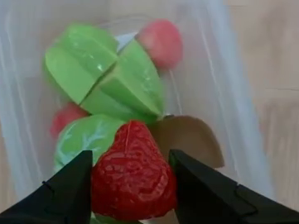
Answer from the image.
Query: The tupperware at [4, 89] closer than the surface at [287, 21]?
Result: Yes.
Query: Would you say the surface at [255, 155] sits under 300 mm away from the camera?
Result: Yes.
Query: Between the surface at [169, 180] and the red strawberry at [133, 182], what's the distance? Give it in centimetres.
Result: 1.2 cm.
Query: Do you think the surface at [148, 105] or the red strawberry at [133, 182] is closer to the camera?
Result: The red strawberry at [133, 182].
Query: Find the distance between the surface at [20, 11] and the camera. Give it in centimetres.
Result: 18.0 cm.
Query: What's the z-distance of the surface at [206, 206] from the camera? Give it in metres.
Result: 0.075 m.
